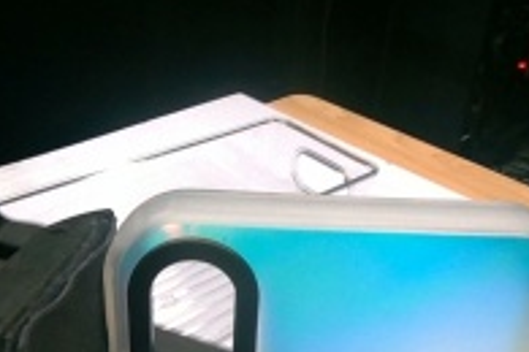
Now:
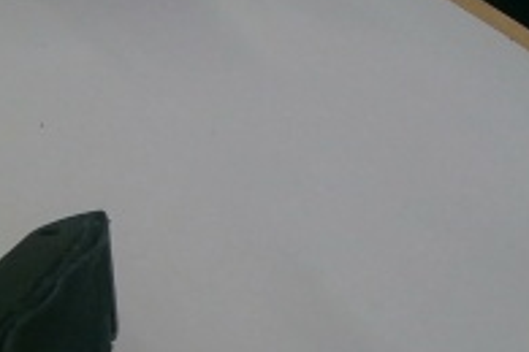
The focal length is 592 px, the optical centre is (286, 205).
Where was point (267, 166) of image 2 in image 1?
out of view
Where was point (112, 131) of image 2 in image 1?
out of view
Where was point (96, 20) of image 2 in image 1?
out of view
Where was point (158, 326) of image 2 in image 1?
out of view
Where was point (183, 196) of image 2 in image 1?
out of view
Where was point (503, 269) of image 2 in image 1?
out of view
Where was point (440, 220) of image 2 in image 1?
out of view
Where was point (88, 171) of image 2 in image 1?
out of view
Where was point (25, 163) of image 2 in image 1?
out of view
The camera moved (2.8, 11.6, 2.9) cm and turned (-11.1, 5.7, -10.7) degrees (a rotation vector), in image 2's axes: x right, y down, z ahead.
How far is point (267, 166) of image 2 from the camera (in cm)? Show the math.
Same point in image 1: out of view, so can't triangulate
Estimated depth ≈ 24.5 cm
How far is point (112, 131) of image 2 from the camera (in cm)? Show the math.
Same point in image 1: out of view, so can't triangulate
Estimated depth ≈ 23.3 cm
